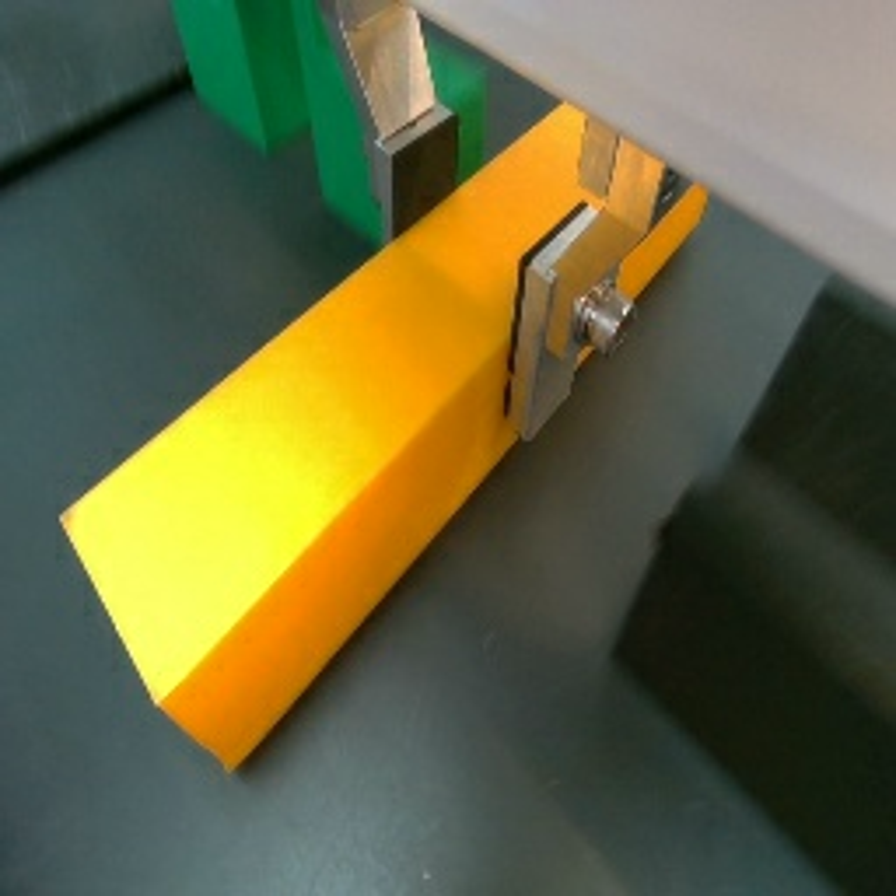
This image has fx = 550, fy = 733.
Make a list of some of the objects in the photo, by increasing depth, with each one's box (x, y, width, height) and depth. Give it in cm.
green block: [294, 0, 192, 245]; 19.5 cm
green block: [172, 0, 136, 150]; 21.7 cm

